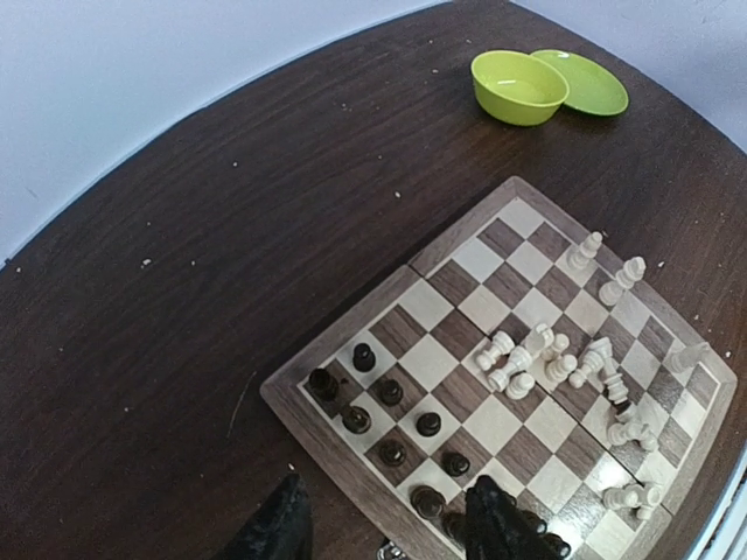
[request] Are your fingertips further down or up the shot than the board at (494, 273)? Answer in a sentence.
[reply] The fingertips are further down in the shot.
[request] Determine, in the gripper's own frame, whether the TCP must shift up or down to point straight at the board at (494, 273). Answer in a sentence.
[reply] It's down in the gripper's frame.
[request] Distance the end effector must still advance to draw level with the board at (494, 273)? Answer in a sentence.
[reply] I'd say 0.212 metres.
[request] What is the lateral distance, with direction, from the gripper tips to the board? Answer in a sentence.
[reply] I'd say 0.081 metres to the right.
